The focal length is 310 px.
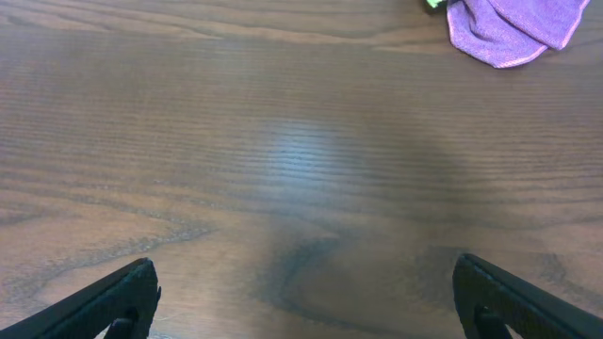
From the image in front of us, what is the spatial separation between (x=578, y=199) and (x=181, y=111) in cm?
29.0

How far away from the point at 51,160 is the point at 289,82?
184 millimetres

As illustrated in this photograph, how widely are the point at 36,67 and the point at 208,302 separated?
0.253 meters

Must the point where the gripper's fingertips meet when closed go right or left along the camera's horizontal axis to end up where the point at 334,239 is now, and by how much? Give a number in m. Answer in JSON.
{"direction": "right", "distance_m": 0.023}

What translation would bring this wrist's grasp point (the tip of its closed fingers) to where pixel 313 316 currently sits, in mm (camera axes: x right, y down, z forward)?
(8, 47, 73)

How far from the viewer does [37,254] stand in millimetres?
181

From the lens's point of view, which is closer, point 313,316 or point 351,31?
point 313,316

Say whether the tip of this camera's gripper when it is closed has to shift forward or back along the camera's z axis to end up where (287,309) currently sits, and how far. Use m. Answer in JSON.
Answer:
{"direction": "forward", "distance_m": 0.074}

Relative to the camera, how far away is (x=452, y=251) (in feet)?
0.612

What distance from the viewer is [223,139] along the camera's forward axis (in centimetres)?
22.4

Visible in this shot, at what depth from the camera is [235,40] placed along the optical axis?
27.8 centimetres

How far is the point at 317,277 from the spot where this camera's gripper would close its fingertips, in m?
0.089

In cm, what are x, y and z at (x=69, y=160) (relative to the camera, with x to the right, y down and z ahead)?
(-16.2, -0.5, 21.3)

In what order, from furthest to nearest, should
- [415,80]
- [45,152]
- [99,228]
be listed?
1. [415,80]
2. [45,152]
3. [99,228]

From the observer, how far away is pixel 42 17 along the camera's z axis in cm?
29.1

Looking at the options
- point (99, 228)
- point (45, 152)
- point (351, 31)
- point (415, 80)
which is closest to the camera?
point (99, 228)

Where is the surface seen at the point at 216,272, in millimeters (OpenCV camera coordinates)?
(-48, 61, 178)

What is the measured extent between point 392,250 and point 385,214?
24 millimetres

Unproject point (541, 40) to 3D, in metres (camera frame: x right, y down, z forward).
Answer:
(0.221, -0.116, 0.276)

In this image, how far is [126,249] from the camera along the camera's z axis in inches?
7.22

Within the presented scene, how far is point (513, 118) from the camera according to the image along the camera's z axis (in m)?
0.240

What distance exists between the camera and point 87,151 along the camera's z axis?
21.7 centimetres

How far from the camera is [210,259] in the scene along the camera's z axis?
7.14 inches

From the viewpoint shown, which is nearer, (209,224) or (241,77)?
(209,224)

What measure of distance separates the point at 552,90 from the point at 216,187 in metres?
0.285

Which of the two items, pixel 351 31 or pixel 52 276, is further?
pixel 351 31

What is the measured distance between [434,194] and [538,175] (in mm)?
80
